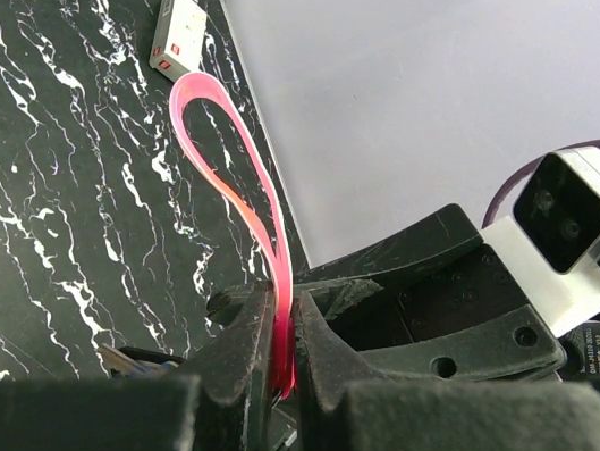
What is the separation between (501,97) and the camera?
0.604 m

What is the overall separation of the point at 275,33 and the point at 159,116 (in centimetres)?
28.9

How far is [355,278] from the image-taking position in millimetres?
187

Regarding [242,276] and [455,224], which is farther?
[242,276]

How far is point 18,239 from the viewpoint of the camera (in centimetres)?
39.6

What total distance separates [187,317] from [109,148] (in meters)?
0.219

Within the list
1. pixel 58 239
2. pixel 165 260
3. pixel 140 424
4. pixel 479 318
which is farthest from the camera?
pixel 165 260

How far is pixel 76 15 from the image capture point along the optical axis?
0.491 m

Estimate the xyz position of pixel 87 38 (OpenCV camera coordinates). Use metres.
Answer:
(-0.242, -0.213, 0.498)

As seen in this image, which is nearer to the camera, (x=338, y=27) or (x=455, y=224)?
(x=455, y=224)

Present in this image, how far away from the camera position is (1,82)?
0.411 m

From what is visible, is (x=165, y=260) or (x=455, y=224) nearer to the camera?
(x=455, y=224)

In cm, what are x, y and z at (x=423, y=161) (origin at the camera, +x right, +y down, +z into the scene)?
(18.7, -9.6, 67.7)

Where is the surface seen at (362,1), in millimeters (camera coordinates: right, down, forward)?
(92, -331, 661)

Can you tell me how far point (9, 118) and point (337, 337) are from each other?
0.443 meters

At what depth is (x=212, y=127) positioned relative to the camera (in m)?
0.639

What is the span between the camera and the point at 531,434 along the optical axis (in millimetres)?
31

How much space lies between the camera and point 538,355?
0.162 m

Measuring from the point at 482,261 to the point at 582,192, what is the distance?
0.158 ft

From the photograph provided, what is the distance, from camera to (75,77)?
475mm

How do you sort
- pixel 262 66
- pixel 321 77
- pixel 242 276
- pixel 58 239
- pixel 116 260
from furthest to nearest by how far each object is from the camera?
1. pixel 262 66
2. pixel 321 77
3. pixel 242 276
4. pixel 116 260
5. pixel 58 239

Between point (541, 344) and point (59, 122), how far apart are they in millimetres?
468

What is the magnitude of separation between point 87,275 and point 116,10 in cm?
32.7
